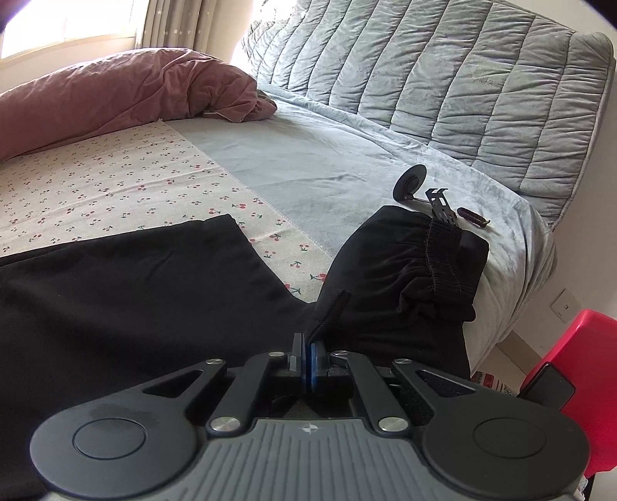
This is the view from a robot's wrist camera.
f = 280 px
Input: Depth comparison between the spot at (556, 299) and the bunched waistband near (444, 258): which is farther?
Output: the spot at (556, 299)
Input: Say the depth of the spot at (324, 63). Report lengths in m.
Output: ~0.834 m
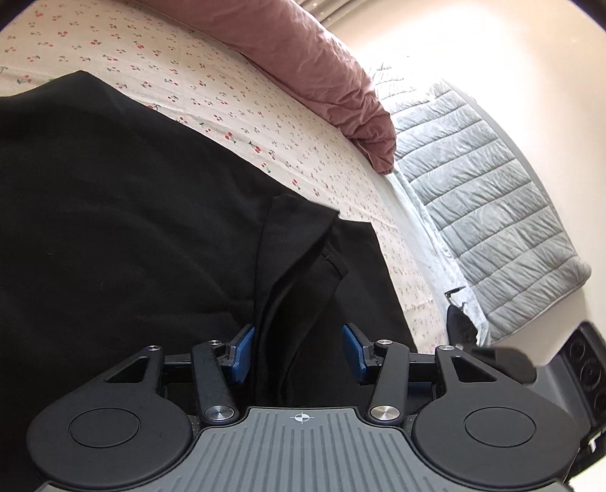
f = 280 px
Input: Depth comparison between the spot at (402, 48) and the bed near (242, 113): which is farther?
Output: the spot at (402, 48)
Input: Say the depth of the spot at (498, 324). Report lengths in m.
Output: ~0.892 m
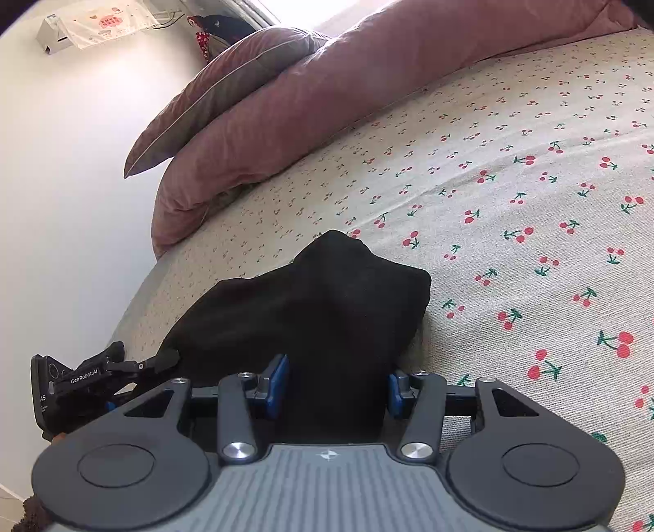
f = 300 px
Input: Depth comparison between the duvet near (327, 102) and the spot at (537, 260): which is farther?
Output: the duvet near (327, 102)
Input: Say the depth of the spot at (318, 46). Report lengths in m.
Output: ~0.499 m
